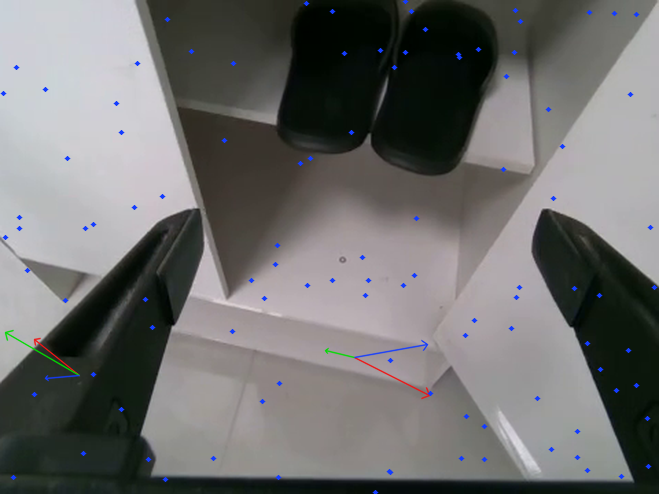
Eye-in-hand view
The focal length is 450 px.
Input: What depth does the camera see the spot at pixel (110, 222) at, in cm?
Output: 39.2cm
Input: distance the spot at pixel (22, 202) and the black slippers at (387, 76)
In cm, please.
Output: 32.5cm
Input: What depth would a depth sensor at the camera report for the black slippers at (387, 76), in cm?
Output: 33.3cm
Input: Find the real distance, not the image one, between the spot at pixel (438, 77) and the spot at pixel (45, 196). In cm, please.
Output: 32.8cm
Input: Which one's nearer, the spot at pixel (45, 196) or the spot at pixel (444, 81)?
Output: the spot at pixel (444, 81)
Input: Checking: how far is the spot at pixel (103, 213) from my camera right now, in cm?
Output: 38.1cm
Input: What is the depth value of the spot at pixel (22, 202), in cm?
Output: 39.0cm
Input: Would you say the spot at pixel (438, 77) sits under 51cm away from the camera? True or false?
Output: true
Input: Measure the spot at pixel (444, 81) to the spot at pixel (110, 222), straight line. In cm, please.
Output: 29.8cm
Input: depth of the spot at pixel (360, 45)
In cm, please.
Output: 33.6cm
